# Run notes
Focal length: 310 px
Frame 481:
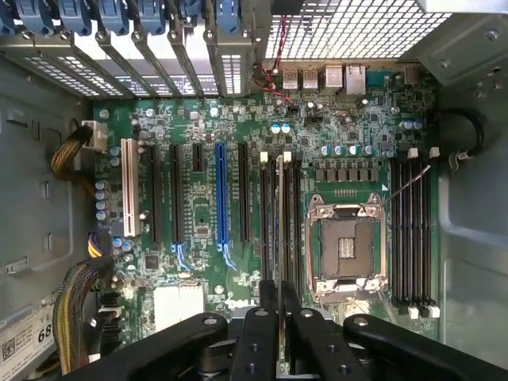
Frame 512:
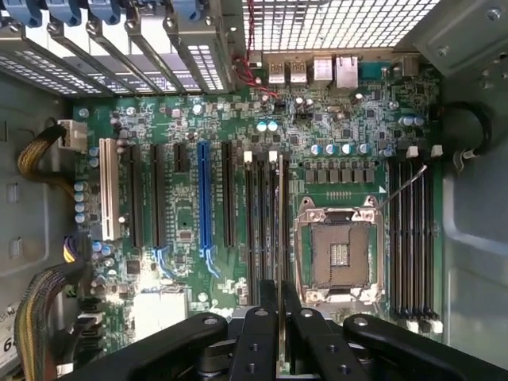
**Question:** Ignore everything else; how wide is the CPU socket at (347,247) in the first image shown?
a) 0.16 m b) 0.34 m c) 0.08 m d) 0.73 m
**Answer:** c) 0.08 m

